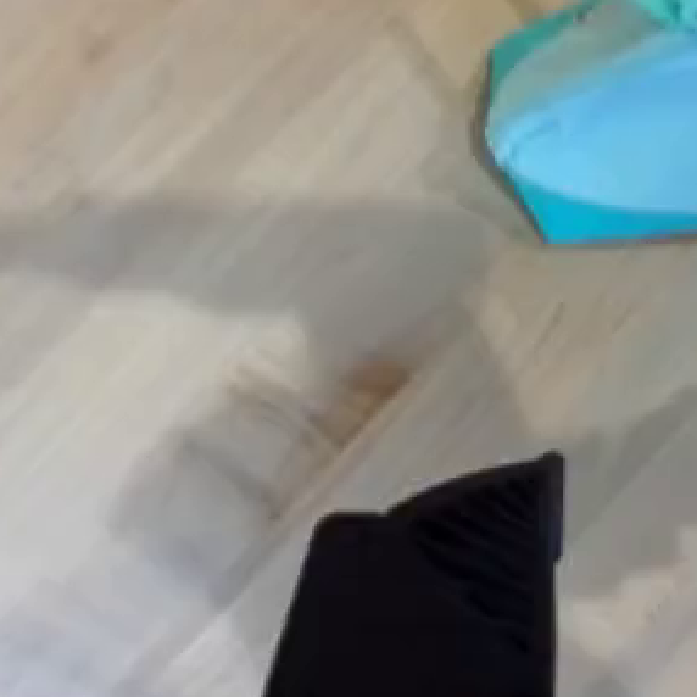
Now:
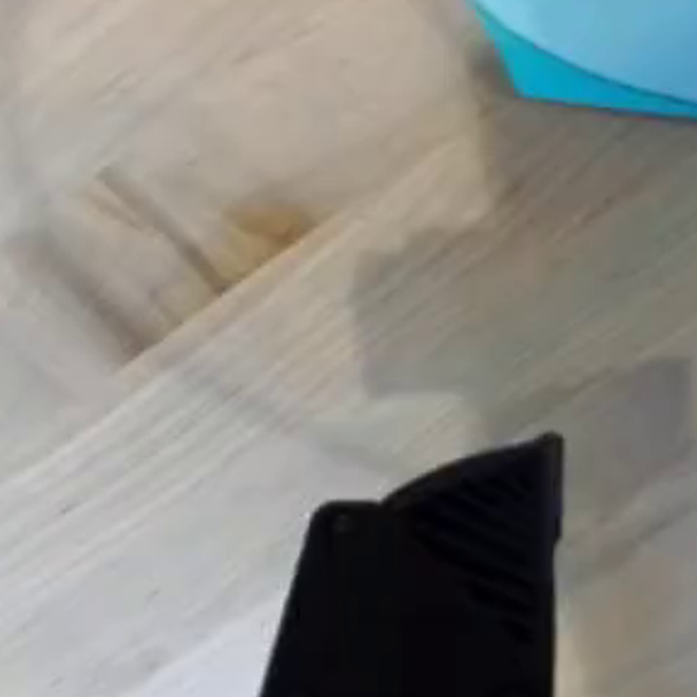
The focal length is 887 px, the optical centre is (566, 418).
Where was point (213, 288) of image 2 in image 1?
[335, 445]
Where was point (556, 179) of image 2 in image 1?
[586, 303]
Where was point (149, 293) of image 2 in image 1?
[283, 460]
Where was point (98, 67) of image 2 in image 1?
[230, 286]
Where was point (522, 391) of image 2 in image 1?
[595, 478]
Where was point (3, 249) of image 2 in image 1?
[161, 448]
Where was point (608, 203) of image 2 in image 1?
[627, 313]
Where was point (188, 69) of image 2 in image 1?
[300, 275]
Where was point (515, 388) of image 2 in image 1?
[589, 477]
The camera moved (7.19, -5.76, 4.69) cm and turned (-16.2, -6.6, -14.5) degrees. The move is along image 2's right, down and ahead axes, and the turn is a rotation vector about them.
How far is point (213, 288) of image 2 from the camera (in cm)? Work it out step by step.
Match in image 1: (335, 445)
Lens distortion: small
With the camera's turn undone = (335, 445) rotated by (16.2, 6.6, 14.5) degrees = (467, 146)
Disparity in x = 467 - 213 = 254 px
Pixels from centre = 467 - 566 = -99 px
Depth = (focal length * move right - pixels from centre * move ahead) / disparity = (887 * 7.19 - (-99) * 4.69) / 254 = (6377.53 - (-464.31)) / 254 = 6841.84 / 254 = 26.9 cm
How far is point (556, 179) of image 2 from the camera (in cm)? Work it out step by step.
Match in image 1: (586, 303)
Lens distortion: small
With the camera's turn undone = (586, 303) rotated by (16.2, 6.6, 14.5) degrees = (759, 54)
Disparity in x = 759 - 556 = 203 px
Pixels from centre = 759 - 566 = 193 px
Depth = (focal length * move right - pixels from centre * move ahead) / disparity = (887 * 7.19 - 193 * 4.69) / 203 = (6377.53 - 905.17) / 203 = 5472.36 / 203 = 27.0 cm
